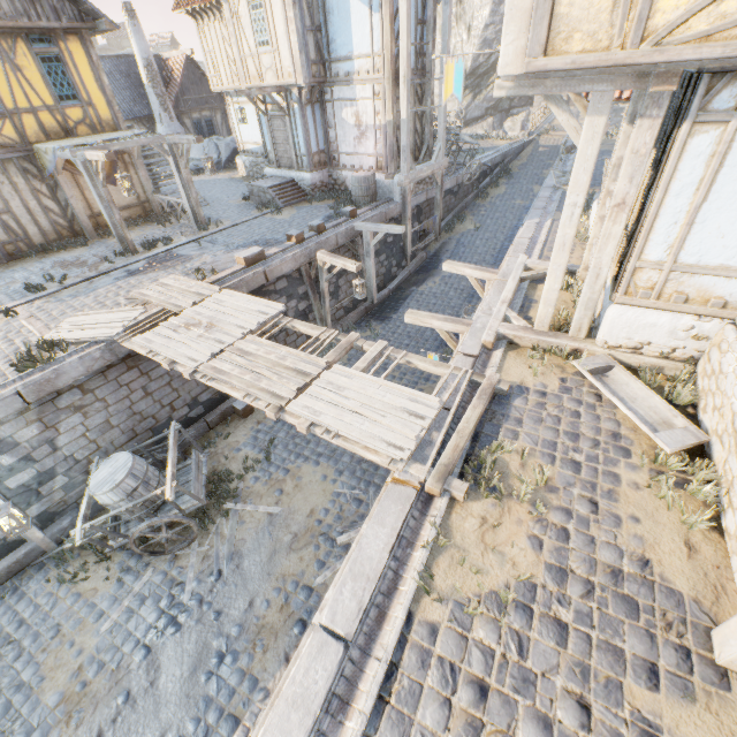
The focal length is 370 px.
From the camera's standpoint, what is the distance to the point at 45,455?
758 cm

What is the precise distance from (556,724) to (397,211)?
14854 mm

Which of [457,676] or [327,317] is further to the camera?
[327,317]

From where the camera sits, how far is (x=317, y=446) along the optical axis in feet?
31.3

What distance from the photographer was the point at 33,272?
11609mm

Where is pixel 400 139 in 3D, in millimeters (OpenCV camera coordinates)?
(1247, -8999, 14508)

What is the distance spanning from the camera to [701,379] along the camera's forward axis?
5.41 m

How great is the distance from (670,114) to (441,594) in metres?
6.81

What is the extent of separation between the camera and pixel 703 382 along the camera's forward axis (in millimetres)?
5352

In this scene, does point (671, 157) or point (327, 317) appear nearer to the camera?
point (671, 157)

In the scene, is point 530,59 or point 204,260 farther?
point 204,260

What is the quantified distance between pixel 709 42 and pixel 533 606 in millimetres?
5777

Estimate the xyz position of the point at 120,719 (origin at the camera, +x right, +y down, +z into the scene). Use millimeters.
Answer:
(-3801, 5371, 5645)

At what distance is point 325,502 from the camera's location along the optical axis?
8266 millimetres

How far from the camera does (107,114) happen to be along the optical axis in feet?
43.6

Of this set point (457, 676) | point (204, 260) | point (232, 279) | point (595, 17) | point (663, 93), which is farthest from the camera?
point (204, 260)

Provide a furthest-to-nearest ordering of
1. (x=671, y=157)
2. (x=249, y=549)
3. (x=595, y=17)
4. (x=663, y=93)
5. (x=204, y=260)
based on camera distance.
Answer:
(x=204, y=260) > (x=249, y=549) > (x=671, y=157) > (x=663, y=93) > (x=595, y=17)

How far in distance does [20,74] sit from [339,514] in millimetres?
16151

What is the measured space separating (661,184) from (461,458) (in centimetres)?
443

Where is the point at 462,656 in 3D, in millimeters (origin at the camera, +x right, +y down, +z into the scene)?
(843, 2592, 3311)

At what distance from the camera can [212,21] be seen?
1641cm

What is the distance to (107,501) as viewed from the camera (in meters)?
6.84

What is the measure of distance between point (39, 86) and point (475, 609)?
1806 cm
